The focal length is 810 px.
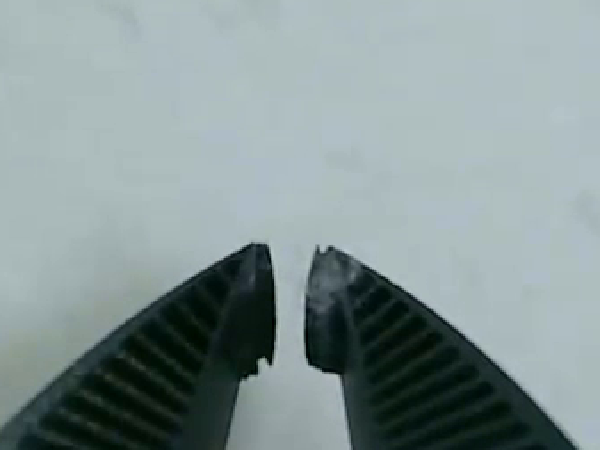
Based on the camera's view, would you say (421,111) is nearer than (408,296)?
No

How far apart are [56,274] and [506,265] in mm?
78

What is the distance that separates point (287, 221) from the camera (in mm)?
142

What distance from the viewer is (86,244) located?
137mm

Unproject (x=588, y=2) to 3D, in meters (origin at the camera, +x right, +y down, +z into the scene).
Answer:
(0.056, -0.043, 0.155)

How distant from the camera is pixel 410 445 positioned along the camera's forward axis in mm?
96

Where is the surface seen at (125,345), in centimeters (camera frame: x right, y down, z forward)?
(-2.3, 1.6, 10.9)

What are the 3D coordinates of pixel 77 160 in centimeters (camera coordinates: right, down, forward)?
(-3.8, -1.1, 13.8)

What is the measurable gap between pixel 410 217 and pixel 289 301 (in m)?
0.026

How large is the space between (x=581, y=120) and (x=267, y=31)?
6.1 cm

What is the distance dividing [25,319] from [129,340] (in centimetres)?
3.3

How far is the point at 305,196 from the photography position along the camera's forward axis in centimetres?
14.3

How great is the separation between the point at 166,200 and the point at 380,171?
38mm

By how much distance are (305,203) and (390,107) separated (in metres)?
0.024

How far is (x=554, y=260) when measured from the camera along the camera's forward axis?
148 millimetres

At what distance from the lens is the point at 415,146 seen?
147mm

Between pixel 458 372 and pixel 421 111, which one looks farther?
pixel 421 111

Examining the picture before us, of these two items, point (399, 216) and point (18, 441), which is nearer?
point (18, 441)

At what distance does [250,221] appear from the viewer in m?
0.141

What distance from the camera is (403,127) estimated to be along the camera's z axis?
0.481 ft

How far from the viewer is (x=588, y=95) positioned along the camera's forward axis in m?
0.152
